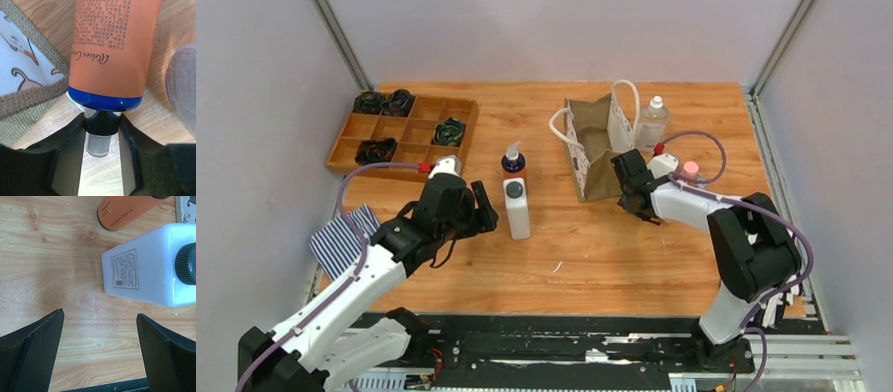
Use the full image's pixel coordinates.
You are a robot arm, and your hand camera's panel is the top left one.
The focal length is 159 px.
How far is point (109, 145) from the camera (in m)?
0.163
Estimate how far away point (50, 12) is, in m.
0.142
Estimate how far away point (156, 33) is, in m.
0.135
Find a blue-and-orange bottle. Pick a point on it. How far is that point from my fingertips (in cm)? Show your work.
Where the fingertips would meet: at (102, 117), depth ≈ 14.9 cm
Blue-and-orange bottle: at (110, 49), depth ≈ 9.7 cm
Ahead = object depth - fingertip depth = 9.7 - 14.9 = -5.2 cm
Right of the fingertips ≈ 0.7 cm
Down from the fingertips ≈ -4.9 cm
Total distance = √(ahead² + right² + down²) = √((-5.2)² + 0.7² + (-4.9)²) = 7.2 cm
